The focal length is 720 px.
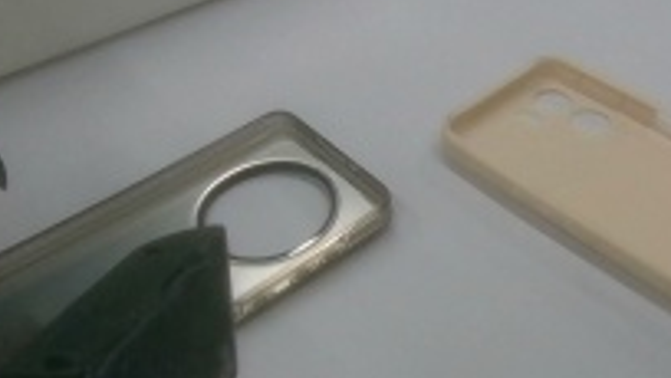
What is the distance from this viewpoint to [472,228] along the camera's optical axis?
0.267 m

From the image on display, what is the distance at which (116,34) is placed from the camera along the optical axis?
38.4 centimetres

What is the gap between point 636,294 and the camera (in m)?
0.236

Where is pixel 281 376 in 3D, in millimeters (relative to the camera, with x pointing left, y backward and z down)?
(17, -230, 60)

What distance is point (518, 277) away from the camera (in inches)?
9.73

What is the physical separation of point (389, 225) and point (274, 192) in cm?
5.0

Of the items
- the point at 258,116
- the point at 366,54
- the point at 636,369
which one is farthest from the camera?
the point at 366,54

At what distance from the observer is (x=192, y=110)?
13.26 inches

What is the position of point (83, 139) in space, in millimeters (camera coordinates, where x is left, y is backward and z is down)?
(107, -329, -21)

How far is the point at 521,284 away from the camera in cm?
24.5

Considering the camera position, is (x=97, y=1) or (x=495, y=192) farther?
(x=97, y=1)

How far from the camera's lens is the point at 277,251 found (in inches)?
10.60

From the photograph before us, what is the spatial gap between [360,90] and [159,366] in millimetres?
269

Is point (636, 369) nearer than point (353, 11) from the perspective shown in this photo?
Yes

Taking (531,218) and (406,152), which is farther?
(406,152)

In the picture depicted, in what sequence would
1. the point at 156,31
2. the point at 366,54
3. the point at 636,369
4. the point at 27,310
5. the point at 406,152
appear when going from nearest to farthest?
1. the point at 636,369
2. the point at 27,310
3. the point at 406,152
4. the point at 366,54
5. the point at 156,31

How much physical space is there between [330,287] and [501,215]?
7.2 cm

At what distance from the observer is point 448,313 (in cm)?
24.0

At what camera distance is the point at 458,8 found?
0.385 m

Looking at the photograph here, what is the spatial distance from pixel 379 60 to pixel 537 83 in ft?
0.256

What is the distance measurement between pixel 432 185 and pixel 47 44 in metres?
0.203

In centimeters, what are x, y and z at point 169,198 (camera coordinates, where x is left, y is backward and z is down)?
(6.4, -29.6, 0.4)

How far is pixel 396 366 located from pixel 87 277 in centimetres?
11.8
